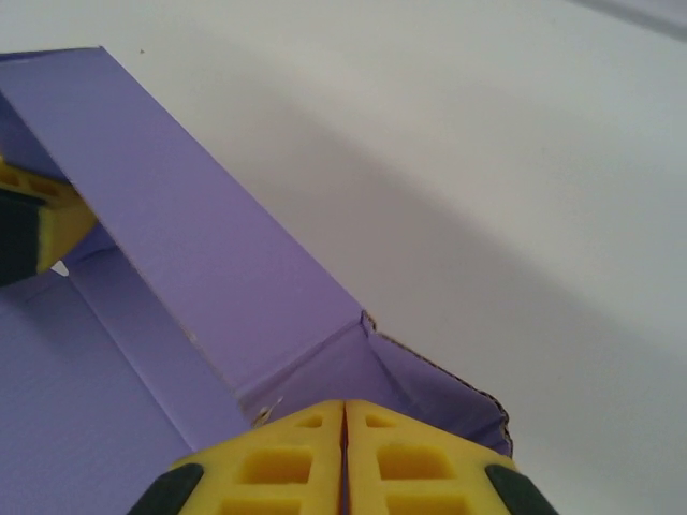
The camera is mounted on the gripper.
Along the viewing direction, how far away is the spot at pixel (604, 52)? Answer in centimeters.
~34.8 cm
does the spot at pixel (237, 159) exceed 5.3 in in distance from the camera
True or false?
true
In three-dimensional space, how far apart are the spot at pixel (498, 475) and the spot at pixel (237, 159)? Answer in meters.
~0.312 m
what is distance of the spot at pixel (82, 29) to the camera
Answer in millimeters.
~418 mm
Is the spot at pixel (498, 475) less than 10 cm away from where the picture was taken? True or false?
true
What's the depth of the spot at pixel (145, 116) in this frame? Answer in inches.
~5.4 in
